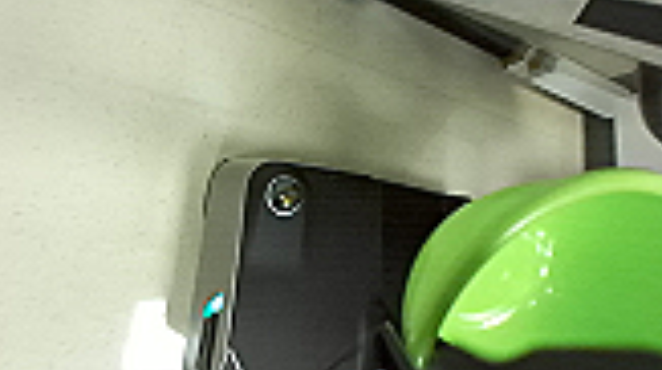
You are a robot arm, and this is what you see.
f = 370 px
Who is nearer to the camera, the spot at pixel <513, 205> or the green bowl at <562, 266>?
spot at pixel <513, 205>
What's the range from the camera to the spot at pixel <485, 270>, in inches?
5.5
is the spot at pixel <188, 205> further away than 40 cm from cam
yes
